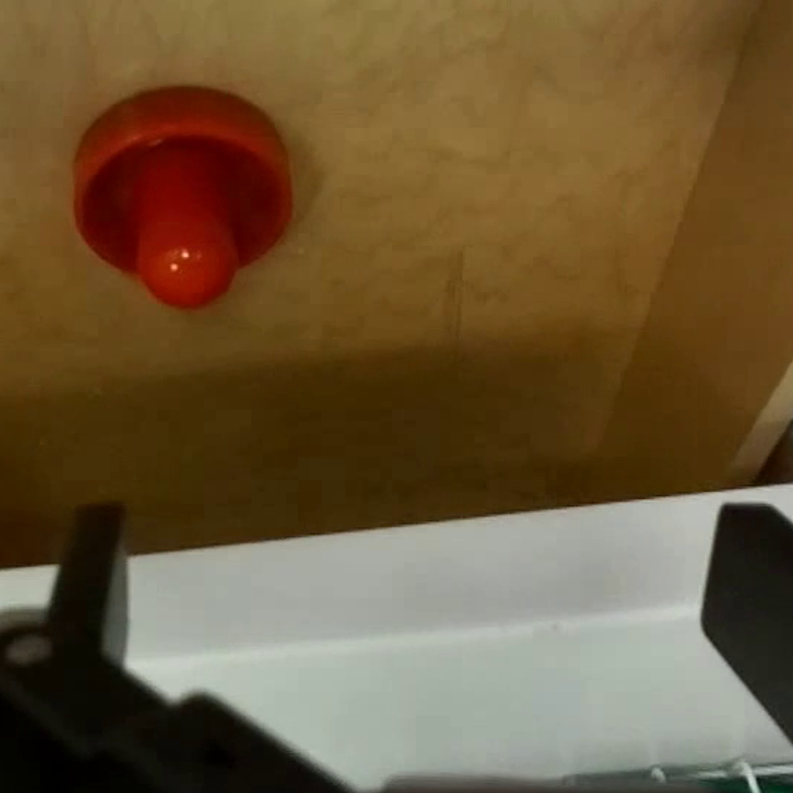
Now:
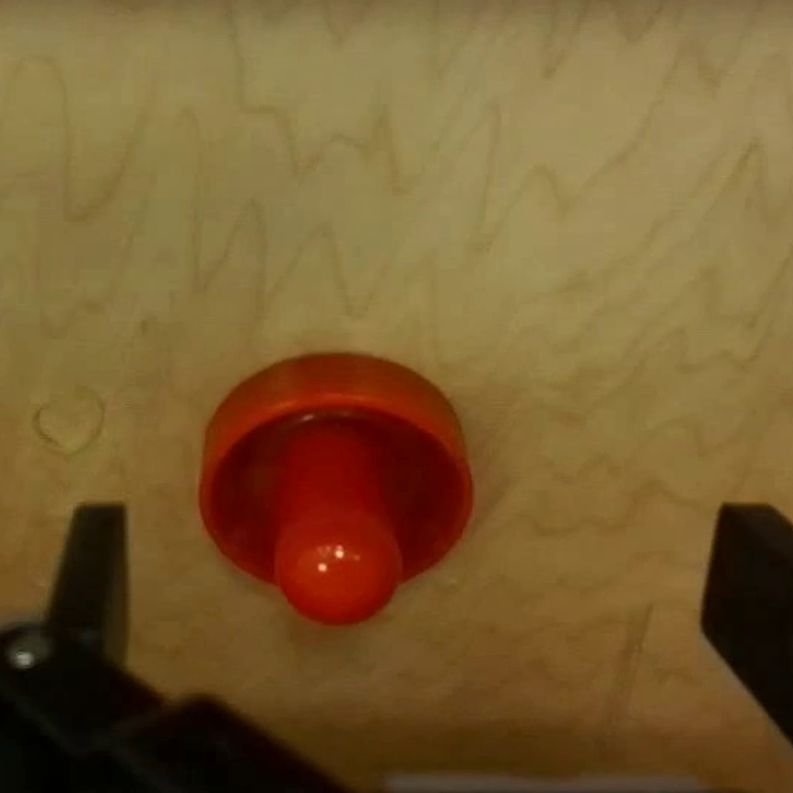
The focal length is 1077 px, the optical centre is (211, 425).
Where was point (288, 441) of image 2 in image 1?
[136, 167]
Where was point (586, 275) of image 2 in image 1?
out of view
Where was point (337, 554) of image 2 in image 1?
[183, 255]
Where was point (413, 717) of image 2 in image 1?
[294, 358]
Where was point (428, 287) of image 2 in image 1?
[224, 23]
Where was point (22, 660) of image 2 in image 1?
on the gripper
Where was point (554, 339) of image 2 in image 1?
[337, 50]
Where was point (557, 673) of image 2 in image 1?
[400, 308]
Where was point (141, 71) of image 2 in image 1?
out of view
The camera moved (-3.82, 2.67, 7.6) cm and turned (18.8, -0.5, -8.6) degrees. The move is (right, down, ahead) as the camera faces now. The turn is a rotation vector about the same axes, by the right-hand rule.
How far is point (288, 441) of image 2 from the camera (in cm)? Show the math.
Match in image 1: (136, 167)
Lens distortion: small
Without the rotation = (136, 167) rotated by (-18.8, 0.5, 8.6) degrees = (159, 517)
Shift in x = 159 - 288 = -129 px
Pixels from centre = 159 - 211 = -52 px
Depth = (focal length * move right - pixels from centre * move ahead) / shift = (1077 * (-3.82) - (-52) * 7.6) / (-129) = (-4114.14 - (-395.2)) / (-129) = -3718.94 / (-129) = 28.8 cm
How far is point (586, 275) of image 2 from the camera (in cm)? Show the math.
Match in image 1: out of view, so can't triangulate
Estimated depth: about 27.1 cm
